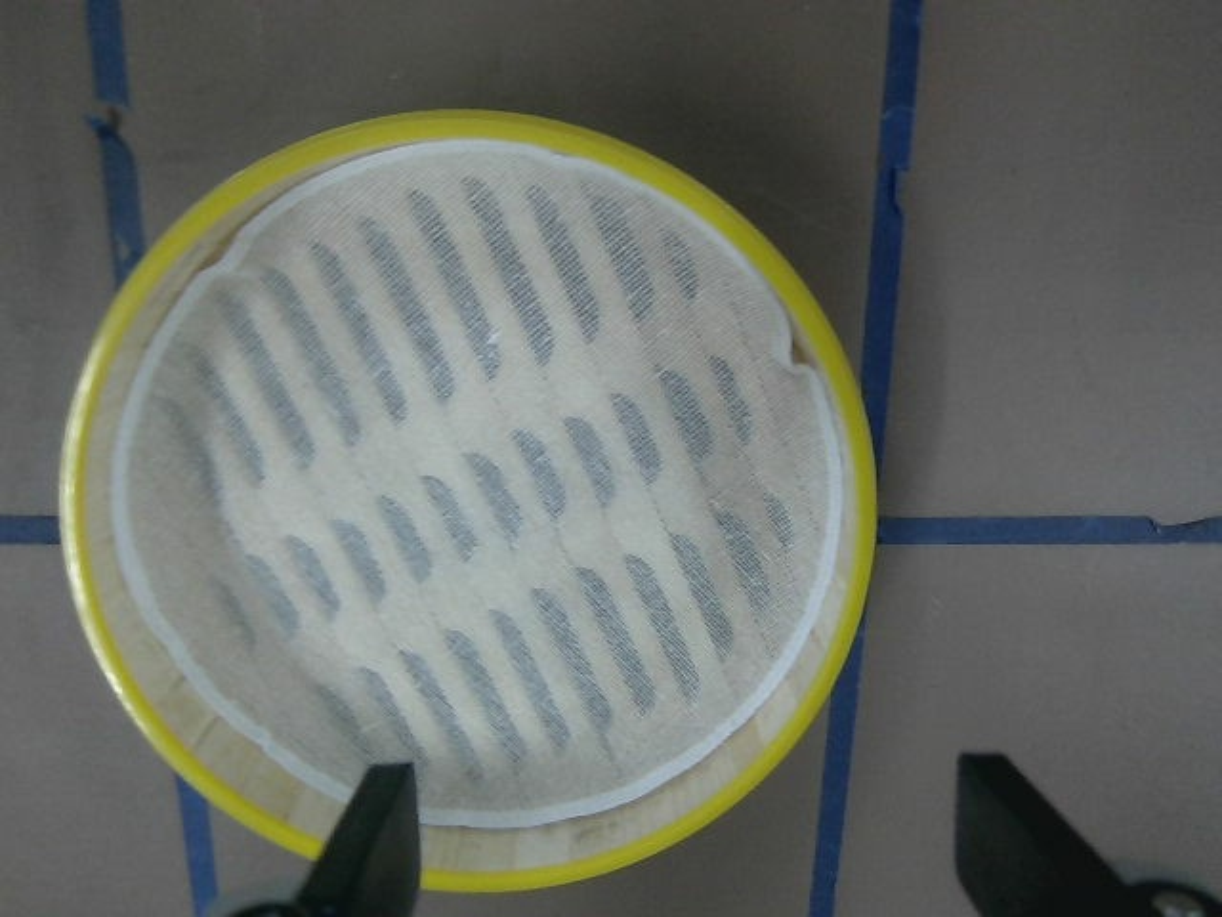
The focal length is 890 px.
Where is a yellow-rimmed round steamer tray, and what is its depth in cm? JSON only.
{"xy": [468, 514], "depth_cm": 28.2}
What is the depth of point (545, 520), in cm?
28.3
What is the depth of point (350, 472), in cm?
27.6
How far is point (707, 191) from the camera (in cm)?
22.4
